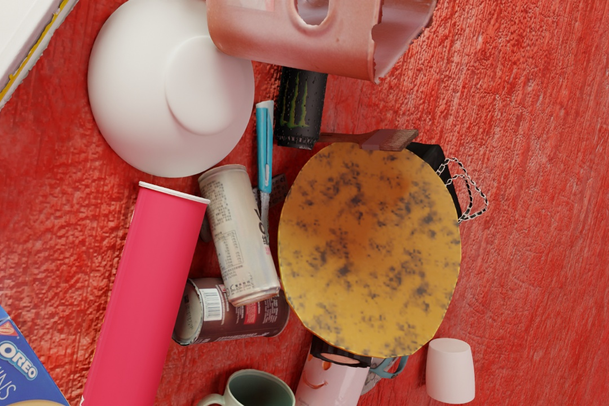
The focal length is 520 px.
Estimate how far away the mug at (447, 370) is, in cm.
92.3
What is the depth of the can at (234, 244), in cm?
52.3
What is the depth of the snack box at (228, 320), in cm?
56.1
